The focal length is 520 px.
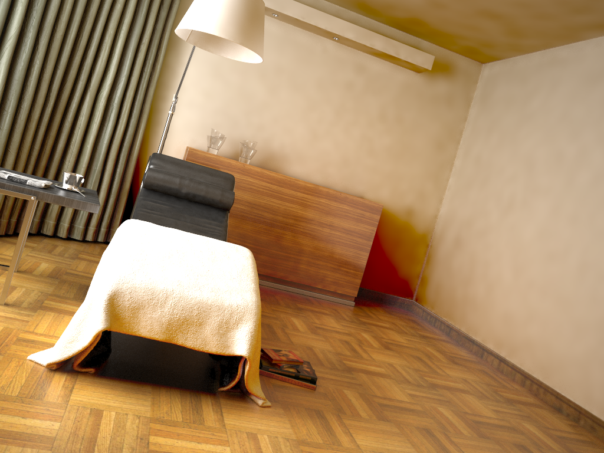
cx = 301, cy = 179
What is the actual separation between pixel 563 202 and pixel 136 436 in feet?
10.2

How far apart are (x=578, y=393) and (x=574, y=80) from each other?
216cm

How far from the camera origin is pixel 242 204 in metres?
4.09

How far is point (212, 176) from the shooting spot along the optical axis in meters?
3.43

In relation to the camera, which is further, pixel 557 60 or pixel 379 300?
pixel 379 300

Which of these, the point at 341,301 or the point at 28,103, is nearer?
the point at 28,103

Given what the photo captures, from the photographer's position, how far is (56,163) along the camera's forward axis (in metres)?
3.58

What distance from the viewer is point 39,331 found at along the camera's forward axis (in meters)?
2.12

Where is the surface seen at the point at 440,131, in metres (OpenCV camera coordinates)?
(1.33, -0.46, 4.97)

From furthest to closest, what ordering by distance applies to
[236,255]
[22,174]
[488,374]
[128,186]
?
[128,186], [488,374], [22,174], [236,255]

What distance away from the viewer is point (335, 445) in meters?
1.90

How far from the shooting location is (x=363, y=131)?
477 cm

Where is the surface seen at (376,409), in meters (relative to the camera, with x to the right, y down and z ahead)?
(0.33, 1.03, 2.35)

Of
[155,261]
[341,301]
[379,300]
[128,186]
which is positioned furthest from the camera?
[379,300]

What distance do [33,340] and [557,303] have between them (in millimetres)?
3035

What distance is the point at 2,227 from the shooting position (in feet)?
10.8

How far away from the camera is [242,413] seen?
193 cm

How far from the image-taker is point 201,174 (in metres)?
3.41

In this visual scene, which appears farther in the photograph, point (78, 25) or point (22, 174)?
point (78, 25)

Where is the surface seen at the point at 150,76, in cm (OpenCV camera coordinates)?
(-117, -80, 404)

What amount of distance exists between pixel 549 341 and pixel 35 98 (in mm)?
3639

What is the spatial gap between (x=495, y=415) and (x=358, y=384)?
0.77 m

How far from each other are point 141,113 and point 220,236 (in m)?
1.44
